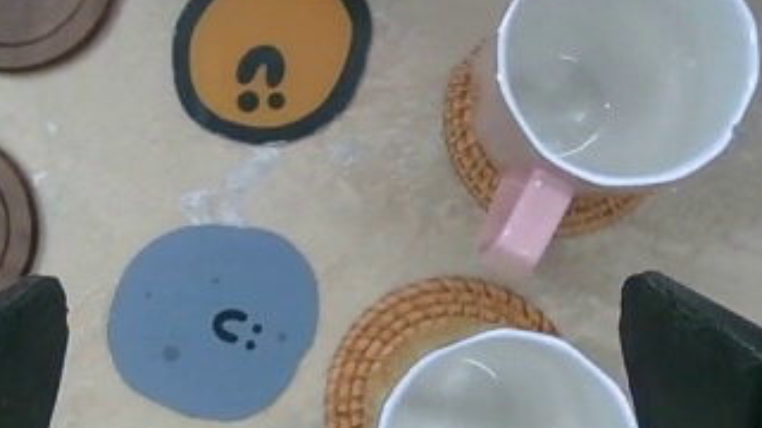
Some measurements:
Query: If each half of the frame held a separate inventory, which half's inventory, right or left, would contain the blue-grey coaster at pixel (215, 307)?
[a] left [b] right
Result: [a] left
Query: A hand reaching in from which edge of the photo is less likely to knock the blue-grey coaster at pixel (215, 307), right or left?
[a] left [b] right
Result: [b] right
